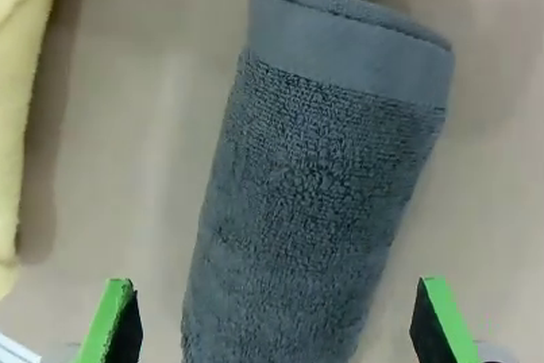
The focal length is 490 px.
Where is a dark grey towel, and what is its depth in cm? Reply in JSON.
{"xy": [335, 111], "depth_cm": 14.7}
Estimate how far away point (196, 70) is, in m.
0.234
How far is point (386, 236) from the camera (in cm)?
17.2
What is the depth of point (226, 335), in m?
0.177
